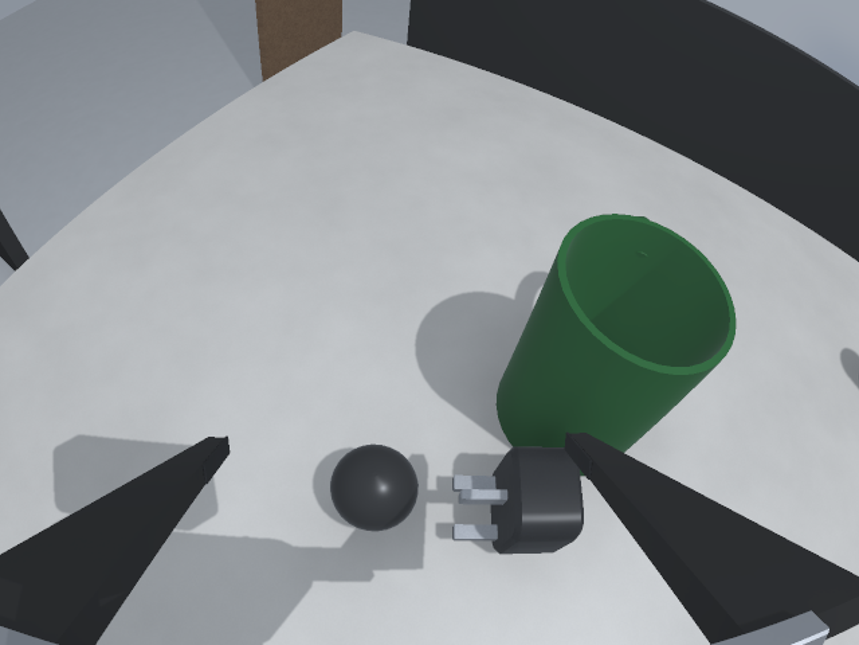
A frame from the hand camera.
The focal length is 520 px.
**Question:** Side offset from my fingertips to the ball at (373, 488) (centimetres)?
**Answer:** Left by 0.9 centimetres

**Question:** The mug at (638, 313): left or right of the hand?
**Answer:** Right

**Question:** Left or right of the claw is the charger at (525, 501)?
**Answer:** Right

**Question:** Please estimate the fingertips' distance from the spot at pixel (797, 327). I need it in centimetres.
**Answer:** Roughly 32.9 centimetres

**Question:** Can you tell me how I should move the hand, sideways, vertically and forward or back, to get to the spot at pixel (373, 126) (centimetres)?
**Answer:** Left by 1.7 centimetres; up by 14.7 centimetres; forward by 26.6 centimetres

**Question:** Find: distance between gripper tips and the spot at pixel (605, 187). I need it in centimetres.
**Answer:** Roughly 30.1 centimetres

